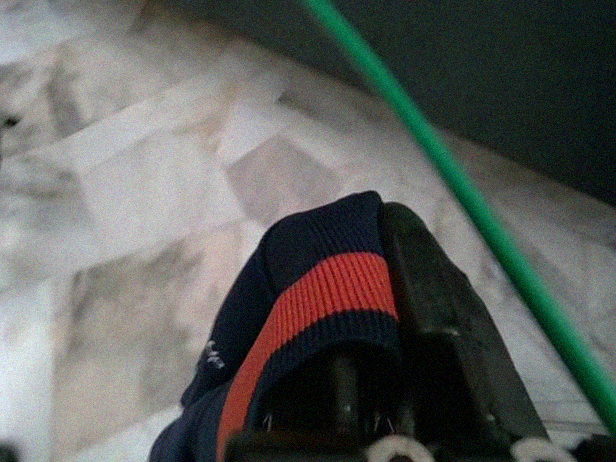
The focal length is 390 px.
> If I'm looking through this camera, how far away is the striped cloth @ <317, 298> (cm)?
around 6.1 centimetres
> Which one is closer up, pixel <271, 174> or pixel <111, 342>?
pixel <111, 342>
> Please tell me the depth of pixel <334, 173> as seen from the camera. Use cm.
around 99.8 centimetres
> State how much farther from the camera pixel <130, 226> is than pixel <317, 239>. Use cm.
around 75.5 centimetres
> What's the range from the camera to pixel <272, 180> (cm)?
around 94.9 centimetres
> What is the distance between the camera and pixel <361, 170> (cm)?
around 102.2 centimetres
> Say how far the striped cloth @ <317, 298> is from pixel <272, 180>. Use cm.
around 90.1 centimetres
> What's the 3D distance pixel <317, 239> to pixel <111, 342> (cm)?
around 73.9 centimetres
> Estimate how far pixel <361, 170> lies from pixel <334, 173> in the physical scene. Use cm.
around 7.7 centimetres
